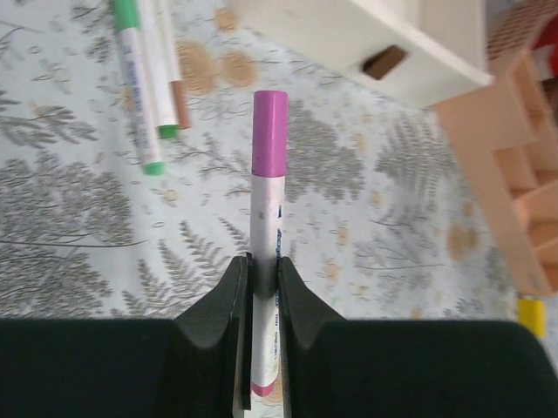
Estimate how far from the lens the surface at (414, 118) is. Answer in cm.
around 43.0 cm

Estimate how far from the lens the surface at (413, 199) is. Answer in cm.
around 41.5 cm

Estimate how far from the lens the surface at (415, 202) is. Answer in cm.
around 41.6 cm

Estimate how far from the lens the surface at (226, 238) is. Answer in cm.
around 27.0 cm

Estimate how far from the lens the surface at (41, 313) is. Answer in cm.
around 19.7 cm

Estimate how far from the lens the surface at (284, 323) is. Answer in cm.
around 7.9 cm

